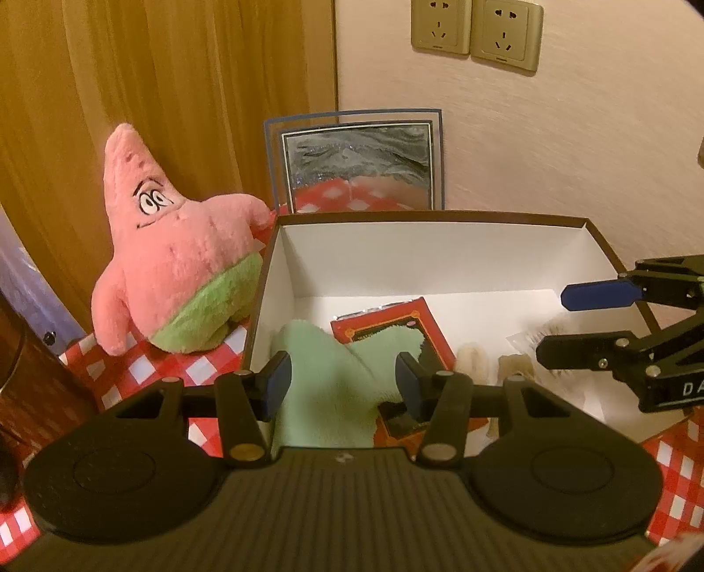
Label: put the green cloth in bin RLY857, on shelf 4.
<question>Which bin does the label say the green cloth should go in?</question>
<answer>Bin RLY857</answer>
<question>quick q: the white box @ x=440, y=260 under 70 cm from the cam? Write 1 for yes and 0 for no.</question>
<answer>1</answer>
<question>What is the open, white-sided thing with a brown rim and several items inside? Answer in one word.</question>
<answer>Box</answer>
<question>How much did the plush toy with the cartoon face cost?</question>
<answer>The photo can't show what the plush toy cost.</answer>
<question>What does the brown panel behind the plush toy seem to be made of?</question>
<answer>It seems to be made of wood, or something with a wood-grain finish.</answer>
